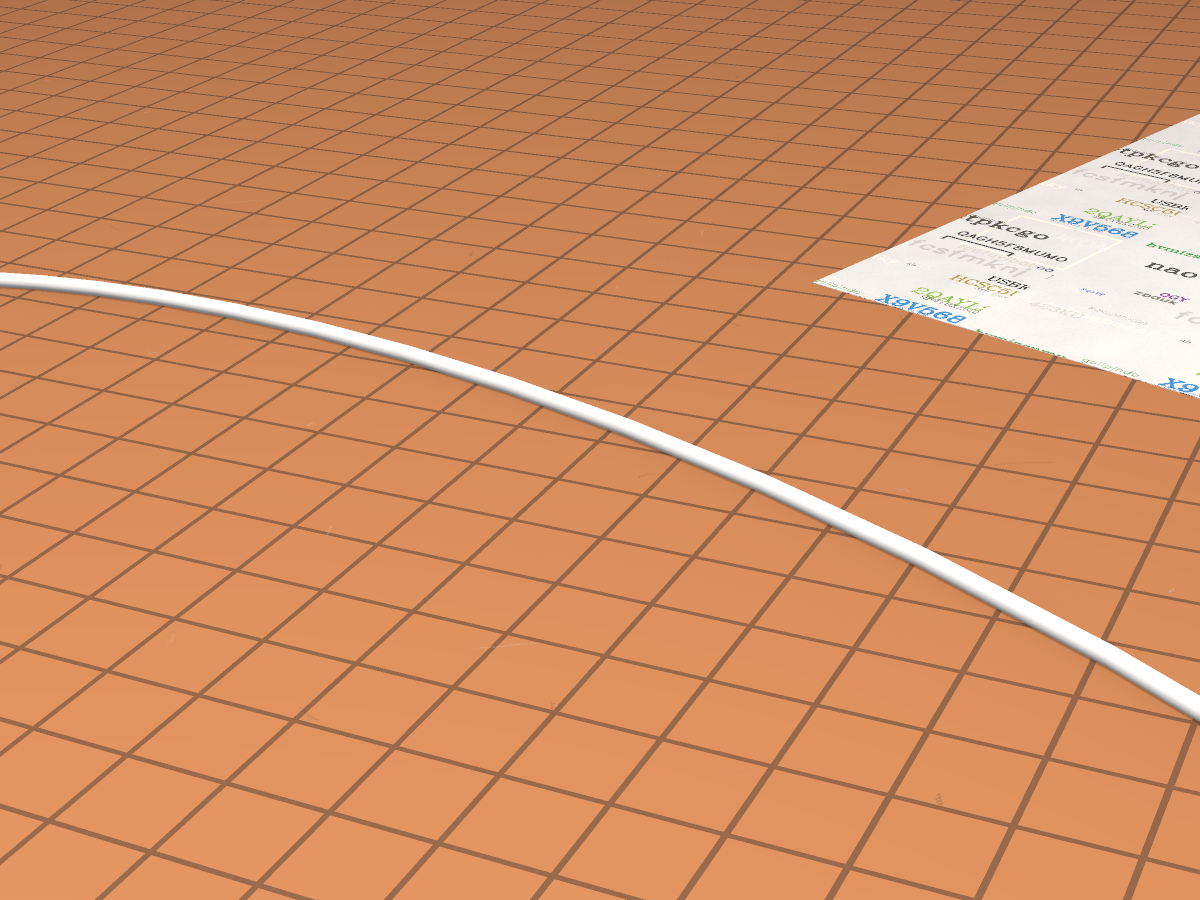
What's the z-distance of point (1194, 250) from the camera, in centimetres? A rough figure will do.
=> 59 cm
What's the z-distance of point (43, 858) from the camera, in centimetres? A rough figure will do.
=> 34 cm
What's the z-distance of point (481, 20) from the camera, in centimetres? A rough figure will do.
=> 86 cm
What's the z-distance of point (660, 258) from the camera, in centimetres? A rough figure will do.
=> 59 cm
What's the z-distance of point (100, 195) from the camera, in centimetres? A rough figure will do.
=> 66 cm
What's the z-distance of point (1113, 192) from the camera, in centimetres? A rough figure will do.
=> 64 cm
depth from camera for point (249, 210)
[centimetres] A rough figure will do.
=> 64 cm
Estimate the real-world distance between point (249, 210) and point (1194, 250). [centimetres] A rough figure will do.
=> 29 cm
